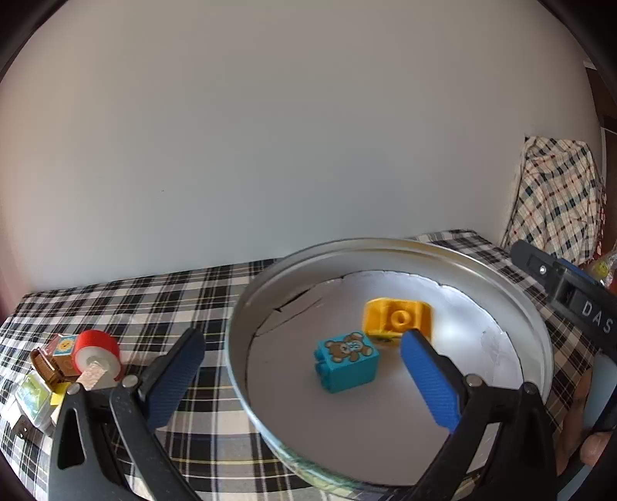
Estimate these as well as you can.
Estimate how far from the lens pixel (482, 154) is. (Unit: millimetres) Approx. 367 mm
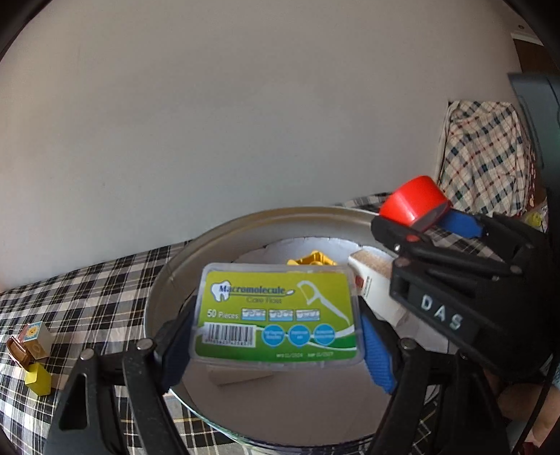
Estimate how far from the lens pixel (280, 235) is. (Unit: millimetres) Approx. 291 mm
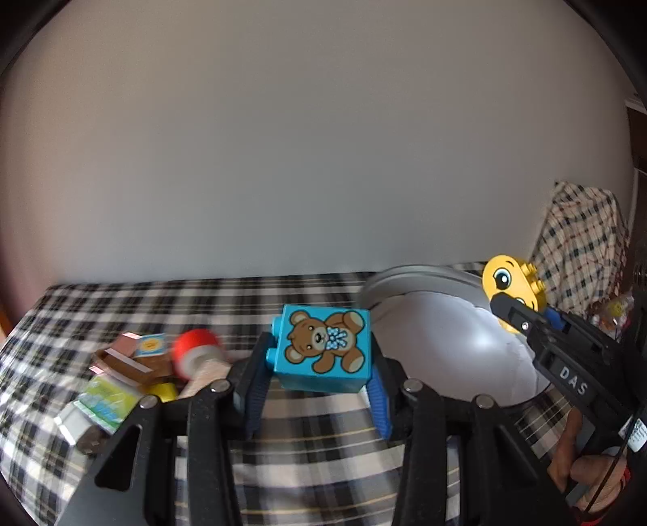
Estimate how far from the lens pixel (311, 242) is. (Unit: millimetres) Approx. 419 mm
